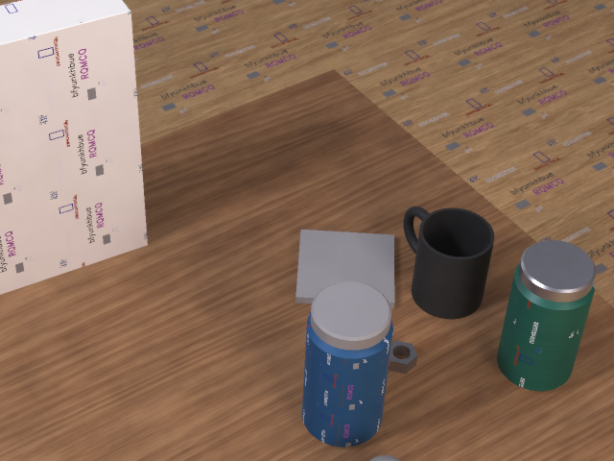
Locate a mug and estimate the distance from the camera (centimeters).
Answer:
[444, 274], 113.3 centimeters

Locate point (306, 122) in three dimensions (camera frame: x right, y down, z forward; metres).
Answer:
(-0.001, -0.120, 1.381)

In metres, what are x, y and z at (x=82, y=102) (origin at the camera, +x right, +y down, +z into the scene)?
(-0.195, -0.111, 1.076)

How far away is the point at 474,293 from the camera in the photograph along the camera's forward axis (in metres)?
1.156

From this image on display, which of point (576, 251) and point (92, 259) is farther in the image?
point (92, 259)

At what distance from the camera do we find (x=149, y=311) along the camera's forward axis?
116.4 centimetres

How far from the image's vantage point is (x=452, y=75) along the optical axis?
2483 millimetres

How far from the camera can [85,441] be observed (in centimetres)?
105.3

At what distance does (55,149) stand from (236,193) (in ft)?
0.816

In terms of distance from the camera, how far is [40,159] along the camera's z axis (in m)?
1.094

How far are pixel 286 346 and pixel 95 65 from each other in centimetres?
30.6

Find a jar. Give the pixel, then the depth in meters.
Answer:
(346, 363), 0.977 meters

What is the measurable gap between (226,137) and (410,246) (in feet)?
0.869

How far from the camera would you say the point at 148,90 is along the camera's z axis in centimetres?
240.9

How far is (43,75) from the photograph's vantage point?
1.038 meters

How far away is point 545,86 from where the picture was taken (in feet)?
8.091

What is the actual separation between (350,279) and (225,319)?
12.8 cm

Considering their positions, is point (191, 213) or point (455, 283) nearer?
point (455, 283)

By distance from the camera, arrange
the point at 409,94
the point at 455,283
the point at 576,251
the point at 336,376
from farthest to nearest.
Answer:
the point at 409,94 > the point at 455,283 > the point at 576,251 > the point at 336,376
